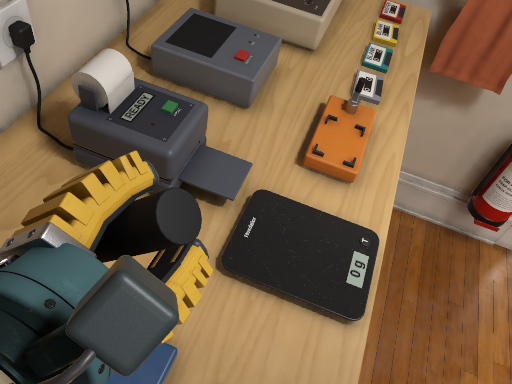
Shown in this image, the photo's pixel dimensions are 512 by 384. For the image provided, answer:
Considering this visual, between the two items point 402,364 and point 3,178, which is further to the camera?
point 402,364

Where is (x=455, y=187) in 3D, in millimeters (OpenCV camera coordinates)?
(822, -19, 1817)

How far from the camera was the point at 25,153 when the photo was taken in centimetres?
73.7

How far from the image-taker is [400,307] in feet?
5.46

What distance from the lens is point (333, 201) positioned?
0.77 metres

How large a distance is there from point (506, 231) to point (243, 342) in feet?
5.48

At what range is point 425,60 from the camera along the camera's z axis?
149.3 cm

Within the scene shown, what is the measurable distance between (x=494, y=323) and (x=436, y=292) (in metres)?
0.23

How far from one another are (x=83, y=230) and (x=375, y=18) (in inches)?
47.97

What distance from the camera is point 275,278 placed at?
636mm

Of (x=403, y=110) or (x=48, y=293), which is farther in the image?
(x=403, y=110)

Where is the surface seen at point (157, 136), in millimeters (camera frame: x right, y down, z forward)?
(-146, -82, 654)

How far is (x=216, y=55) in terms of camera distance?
87.1 cm

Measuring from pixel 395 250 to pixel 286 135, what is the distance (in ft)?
3.79

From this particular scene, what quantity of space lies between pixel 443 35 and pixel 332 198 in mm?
946

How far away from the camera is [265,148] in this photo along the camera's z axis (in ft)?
2.73

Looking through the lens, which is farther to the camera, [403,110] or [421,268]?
[421,268]

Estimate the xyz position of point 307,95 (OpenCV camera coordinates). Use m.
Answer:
(0.112, -0.210, 0.958)

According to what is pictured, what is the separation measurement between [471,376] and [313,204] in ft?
3.88

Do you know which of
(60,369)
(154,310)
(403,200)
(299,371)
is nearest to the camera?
(154,310)

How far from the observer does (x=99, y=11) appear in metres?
0.91

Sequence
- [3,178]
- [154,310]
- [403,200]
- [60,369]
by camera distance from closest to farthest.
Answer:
[154,310], [60,369], [3,178], [403,200]

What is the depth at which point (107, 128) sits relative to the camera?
65.1 cm
